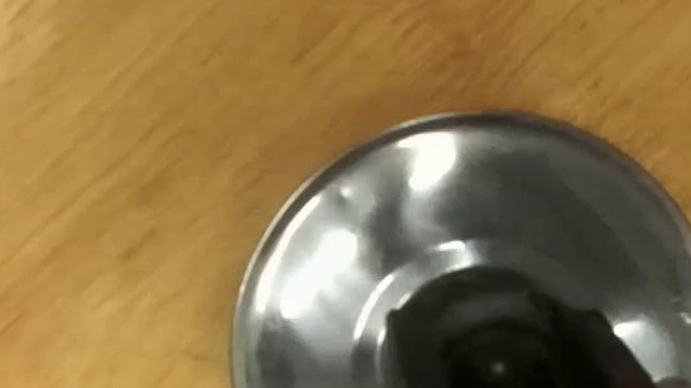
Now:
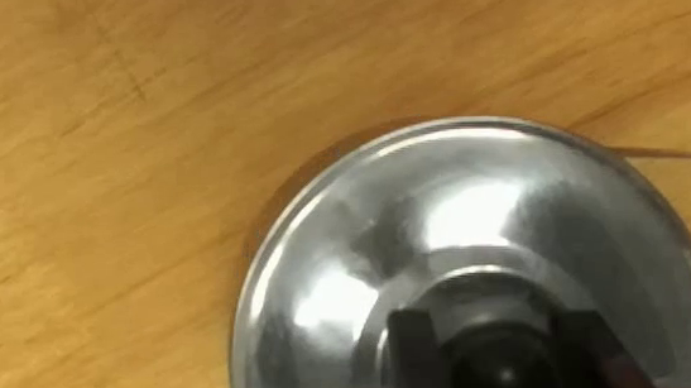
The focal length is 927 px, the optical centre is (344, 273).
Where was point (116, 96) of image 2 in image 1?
out of view
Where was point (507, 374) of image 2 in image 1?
moved
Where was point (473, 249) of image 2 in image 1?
moved
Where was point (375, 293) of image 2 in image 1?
moved
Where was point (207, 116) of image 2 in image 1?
out of view
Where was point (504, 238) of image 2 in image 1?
moved
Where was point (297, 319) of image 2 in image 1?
moved
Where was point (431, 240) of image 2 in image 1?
moved
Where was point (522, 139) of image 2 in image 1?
moved
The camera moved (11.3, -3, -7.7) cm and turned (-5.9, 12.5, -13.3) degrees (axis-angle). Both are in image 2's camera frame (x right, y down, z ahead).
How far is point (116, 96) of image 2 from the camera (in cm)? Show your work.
In image 1: out of view, so can't triangulate
Estimated depth ≈ 25.7 cm
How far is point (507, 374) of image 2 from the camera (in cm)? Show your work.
In image 1: it moved, so can't triangulate
Estimated depth ≈ 16.5 cm
